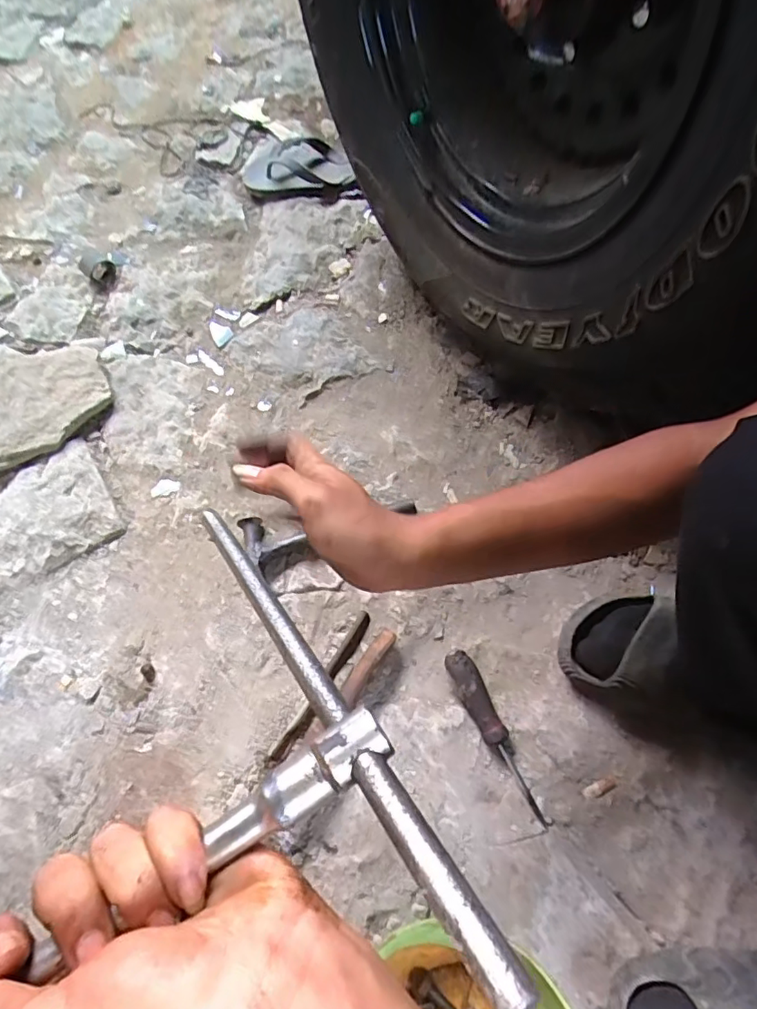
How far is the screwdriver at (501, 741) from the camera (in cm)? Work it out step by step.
Edge pixels: (455, 650), (544, 828)
Actual size across the view ≈ 20.1 cm
Apparent size = √((544 − 455)² + (828 − 650)²) = 199 px
Focal length ≈ 540 px
Depth = focal length × actual size / apparent size = 540 × 20.1 / 199 = 54.5 cm
